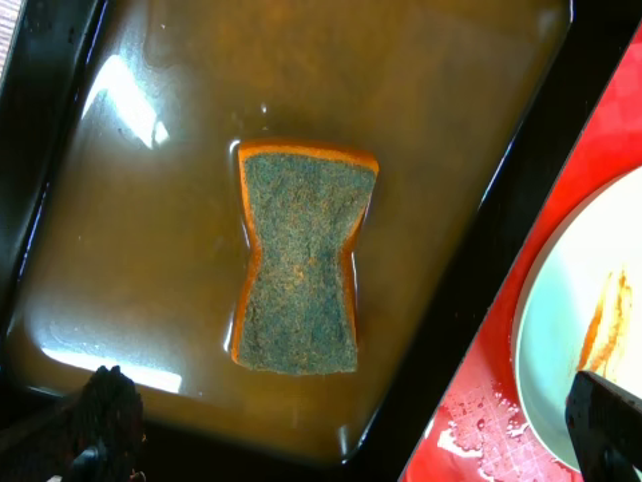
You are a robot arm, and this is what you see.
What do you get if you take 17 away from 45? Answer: Taking 17 away from 45 leaves 28.
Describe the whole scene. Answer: A black tray holding murky brown water fills most of the view, with a sponge in the middle of it. To the right, a pale plate with orange-brown smears sits on a red surface with water drops on it. Dark gripper fingers show at the two lower corners.
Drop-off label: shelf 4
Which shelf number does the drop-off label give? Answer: Shelf 4
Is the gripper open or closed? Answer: The gripper is open.
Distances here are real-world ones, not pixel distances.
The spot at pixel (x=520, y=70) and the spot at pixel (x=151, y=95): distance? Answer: 6.2 inches
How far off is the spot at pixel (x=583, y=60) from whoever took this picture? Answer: 6.5 inches
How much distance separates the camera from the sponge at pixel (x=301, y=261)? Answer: 6.7 inches
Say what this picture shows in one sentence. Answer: A sponge with an orange edge and a grey-green scouring side lies in a black tray of brownish water, next to a stained plate on a wet red surface.
